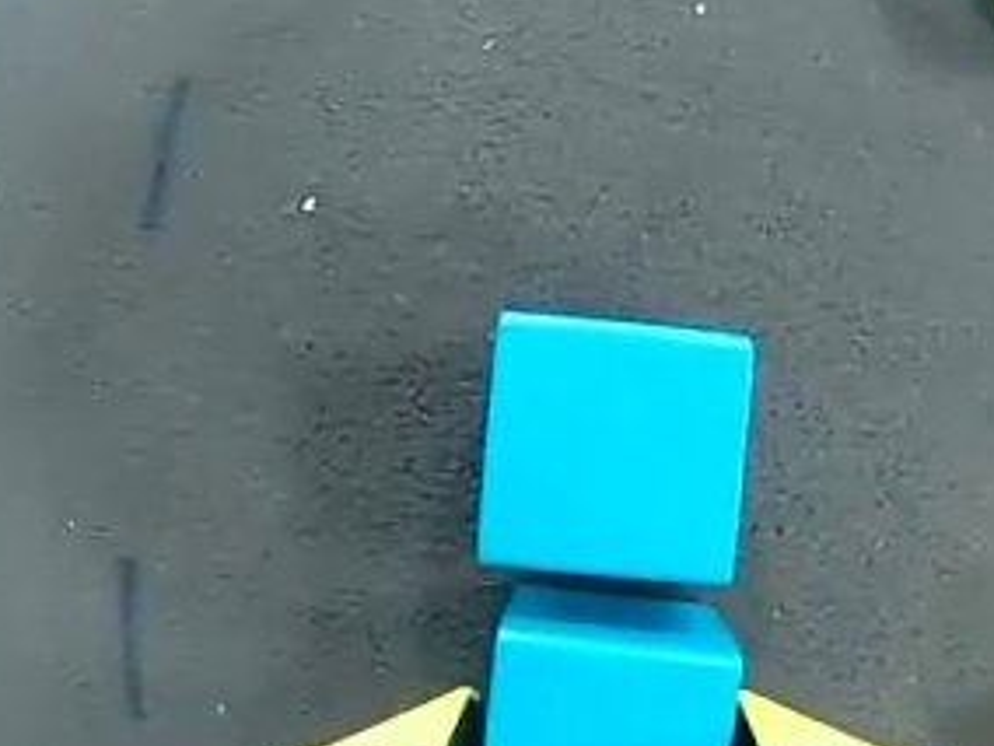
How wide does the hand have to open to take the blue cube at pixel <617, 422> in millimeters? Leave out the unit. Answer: 30
